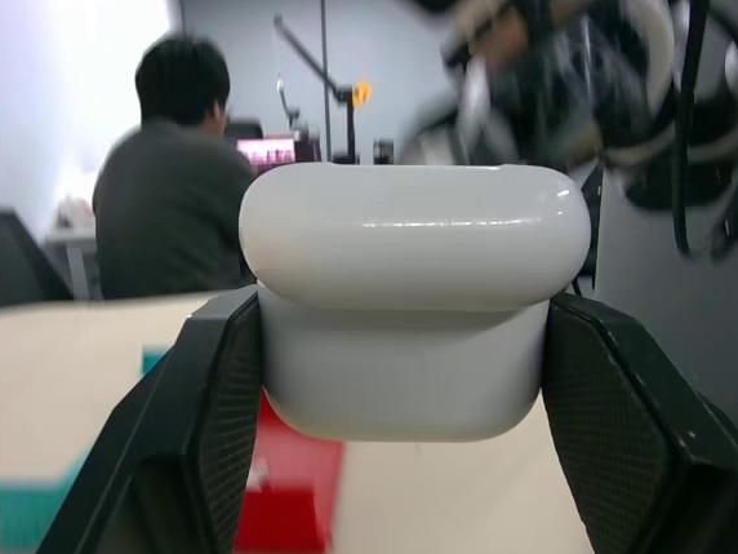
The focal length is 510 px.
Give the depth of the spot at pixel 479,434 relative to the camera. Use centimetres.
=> 9.0
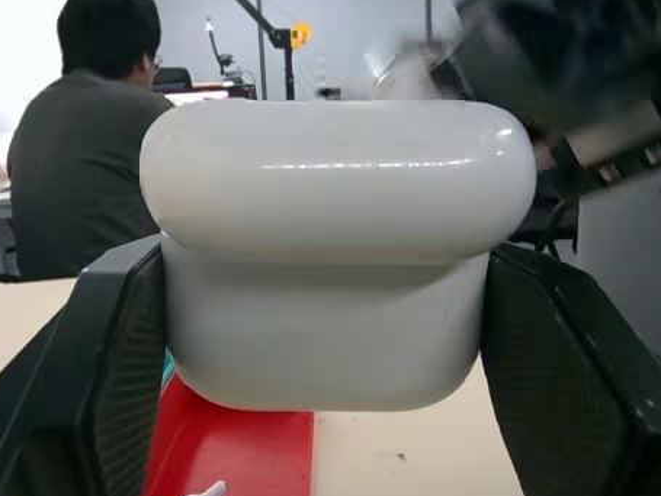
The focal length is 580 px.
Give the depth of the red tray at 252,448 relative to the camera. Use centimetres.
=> 34.6
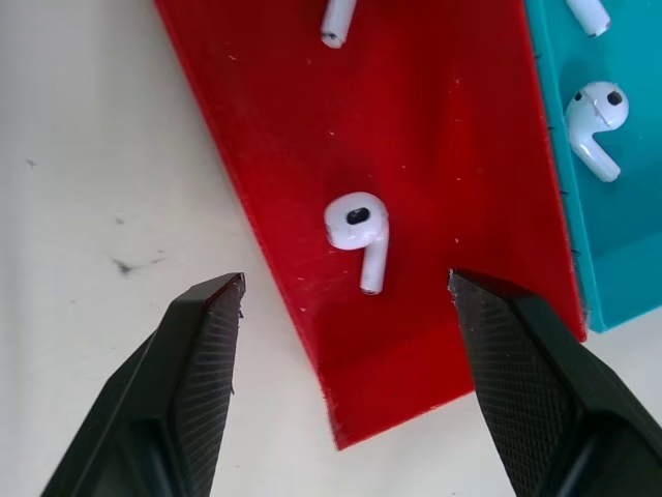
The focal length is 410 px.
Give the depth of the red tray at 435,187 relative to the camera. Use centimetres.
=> 15.9
